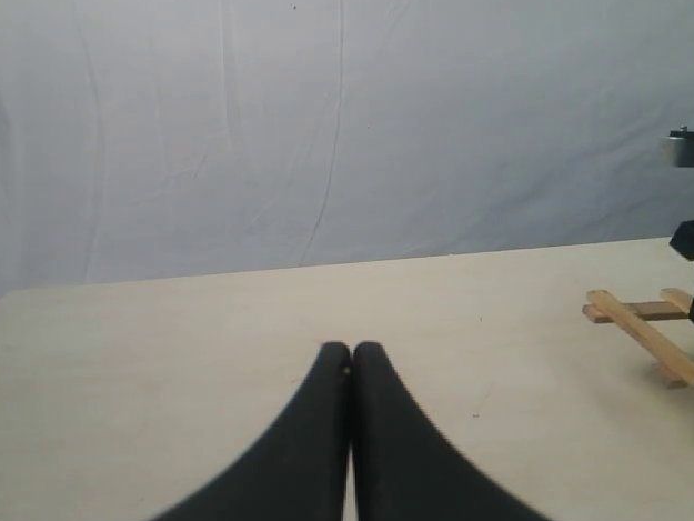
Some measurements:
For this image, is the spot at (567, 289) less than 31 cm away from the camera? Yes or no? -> no
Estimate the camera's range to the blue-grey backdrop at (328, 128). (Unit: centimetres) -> 78.3 cm
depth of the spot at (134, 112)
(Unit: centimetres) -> 77.5 cm
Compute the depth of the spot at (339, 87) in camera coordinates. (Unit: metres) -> 0.765 m
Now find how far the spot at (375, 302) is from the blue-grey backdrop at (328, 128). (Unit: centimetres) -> 30.0 cm
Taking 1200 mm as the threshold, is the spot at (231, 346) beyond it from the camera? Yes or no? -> no
